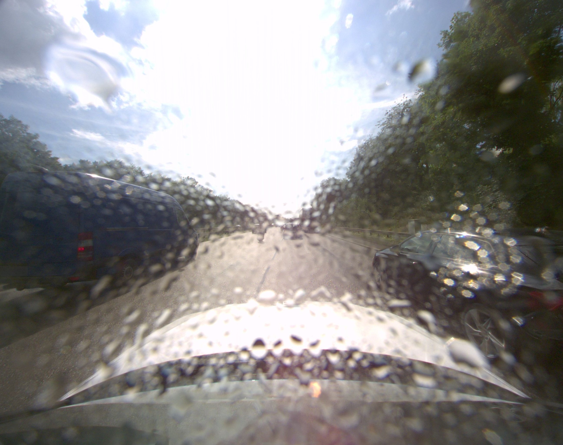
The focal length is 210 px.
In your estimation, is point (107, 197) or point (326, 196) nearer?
point (107, 197)

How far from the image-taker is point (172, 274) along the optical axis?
664cm

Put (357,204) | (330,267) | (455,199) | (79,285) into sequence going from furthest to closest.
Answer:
1. (357,204)
2. (455,199)
3. (330,267)
4. (79,285)

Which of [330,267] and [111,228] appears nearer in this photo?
[111,228]

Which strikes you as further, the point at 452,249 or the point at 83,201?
the point at 83,201

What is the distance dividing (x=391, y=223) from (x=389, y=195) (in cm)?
456

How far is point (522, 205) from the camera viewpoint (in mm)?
10482

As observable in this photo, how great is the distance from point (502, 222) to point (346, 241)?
28.6ft

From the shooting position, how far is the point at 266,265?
7.50 m

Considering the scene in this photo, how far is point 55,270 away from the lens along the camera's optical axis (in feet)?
12.0

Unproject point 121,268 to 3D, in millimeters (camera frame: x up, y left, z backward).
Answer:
(-1080, 3851, -4939)

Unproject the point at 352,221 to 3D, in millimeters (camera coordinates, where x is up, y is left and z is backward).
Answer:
(-130, -11613, -36574)

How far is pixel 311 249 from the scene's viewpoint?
1199 cm

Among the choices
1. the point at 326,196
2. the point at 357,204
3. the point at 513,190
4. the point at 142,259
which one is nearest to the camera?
the point at 142,259

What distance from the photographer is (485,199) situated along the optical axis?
43.4 feet

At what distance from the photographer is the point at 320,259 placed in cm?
869

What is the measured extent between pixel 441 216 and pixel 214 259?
18171 mm

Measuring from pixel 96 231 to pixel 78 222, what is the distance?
1.37 feet

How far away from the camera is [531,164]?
11.1 metres

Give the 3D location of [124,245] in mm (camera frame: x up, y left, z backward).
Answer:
(-583, 3858, -5054)

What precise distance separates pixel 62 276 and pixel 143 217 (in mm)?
2396

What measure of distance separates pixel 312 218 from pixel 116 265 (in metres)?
30.2

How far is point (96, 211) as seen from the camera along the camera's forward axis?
438 cm
